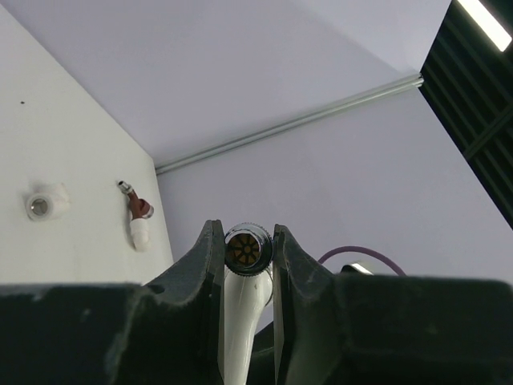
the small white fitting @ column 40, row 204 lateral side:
Left.
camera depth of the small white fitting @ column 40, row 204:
41.0 cm.
